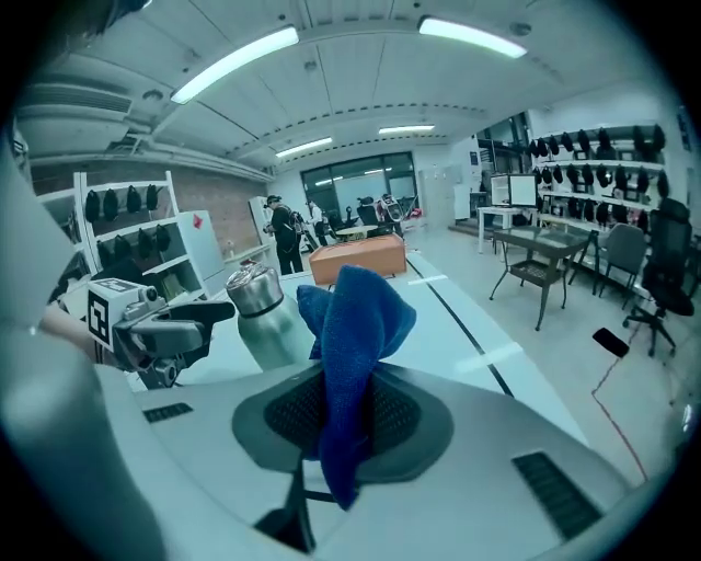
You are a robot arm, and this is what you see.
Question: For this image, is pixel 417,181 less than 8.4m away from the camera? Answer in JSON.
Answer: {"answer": true}

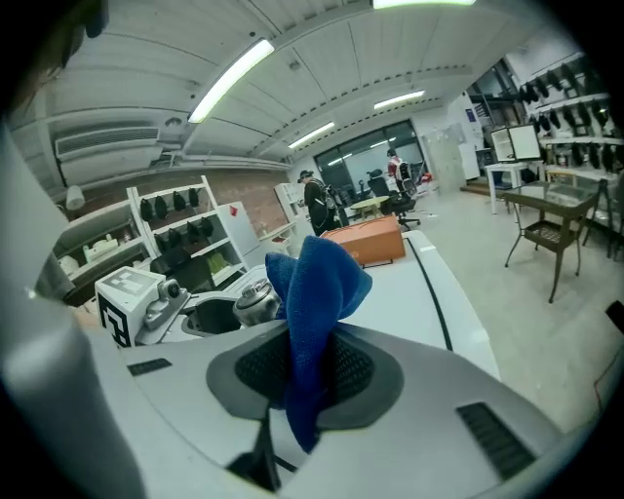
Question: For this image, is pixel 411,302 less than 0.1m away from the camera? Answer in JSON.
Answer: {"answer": false}

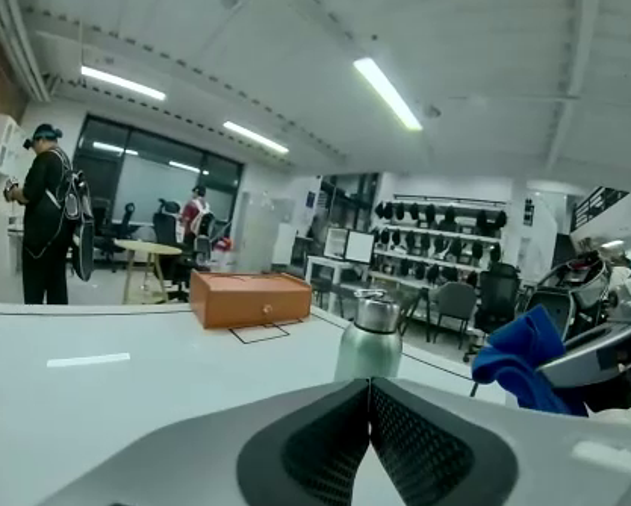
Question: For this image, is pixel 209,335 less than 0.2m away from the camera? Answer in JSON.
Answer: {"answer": false}

